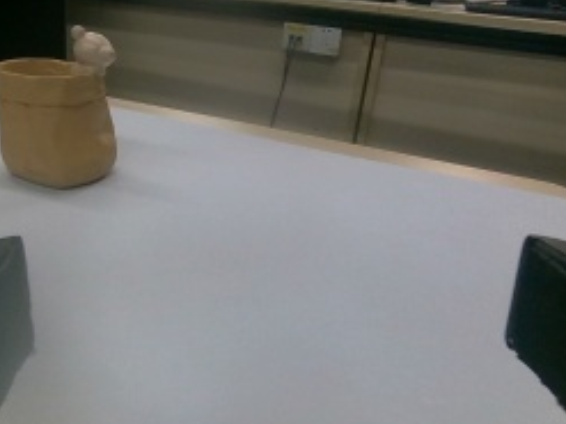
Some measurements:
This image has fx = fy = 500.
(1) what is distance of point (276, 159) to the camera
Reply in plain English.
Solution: From where the picture was taken, point (276, 159) is about 0.43 metres away.
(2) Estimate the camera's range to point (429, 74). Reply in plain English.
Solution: Point (429, 74) sits 1.45 metres from the camera.
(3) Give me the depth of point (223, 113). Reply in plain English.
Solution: As far as I can tell, point (223, 113) is 1.66 metres from the camera.
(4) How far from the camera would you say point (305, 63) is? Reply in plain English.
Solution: The range from the camera to point (305, 63) is 1.51 metres.
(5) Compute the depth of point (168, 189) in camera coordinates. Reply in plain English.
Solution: The estimated depth of point (168, 189) from the camera is 0.36 metres.
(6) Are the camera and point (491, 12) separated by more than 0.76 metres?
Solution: yes
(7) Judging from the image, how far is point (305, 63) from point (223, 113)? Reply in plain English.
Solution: Measured in 3D, the distance from point (305, 63) to point (223, 113) is 0.32 metres.
